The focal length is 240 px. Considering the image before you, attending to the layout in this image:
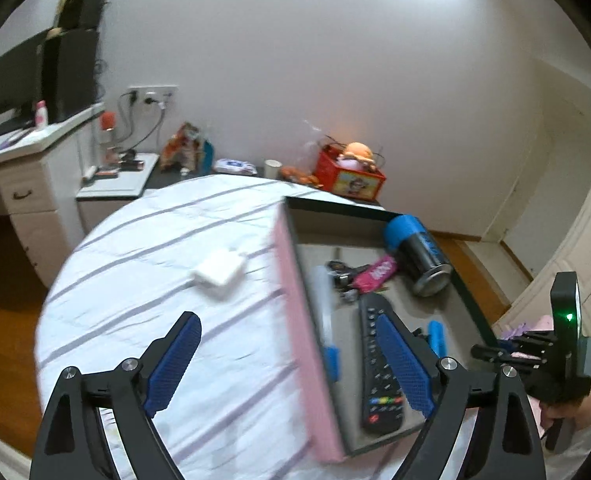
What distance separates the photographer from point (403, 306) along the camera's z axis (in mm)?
286

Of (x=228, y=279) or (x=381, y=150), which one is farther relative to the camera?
(x=381, y=150)

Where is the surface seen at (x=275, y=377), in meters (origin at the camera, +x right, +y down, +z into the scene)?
(-0.017, 0.119, 0.185)

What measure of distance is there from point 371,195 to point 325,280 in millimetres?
1141

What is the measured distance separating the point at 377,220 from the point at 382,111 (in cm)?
113.7

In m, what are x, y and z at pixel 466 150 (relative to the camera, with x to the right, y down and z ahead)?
(1.393, -0.736, 1.503)

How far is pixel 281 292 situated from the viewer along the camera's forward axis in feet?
0.858

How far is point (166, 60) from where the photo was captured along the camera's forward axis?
0.739 m

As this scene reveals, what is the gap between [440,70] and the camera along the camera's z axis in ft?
3.367

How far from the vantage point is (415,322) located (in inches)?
10.50

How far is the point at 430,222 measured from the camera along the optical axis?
1961 millimetres

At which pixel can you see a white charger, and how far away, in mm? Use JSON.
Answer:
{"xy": [217, 270], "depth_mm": 225}

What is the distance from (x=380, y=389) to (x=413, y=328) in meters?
0.111

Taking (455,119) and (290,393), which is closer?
(290,393)

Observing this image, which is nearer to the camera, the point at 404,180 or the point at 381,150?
the point at 381,150

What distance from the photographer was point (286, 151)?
1216 millimetres

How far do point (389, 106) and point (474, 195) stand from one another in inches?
58.46

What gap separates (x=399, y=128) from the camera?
4.144 ft
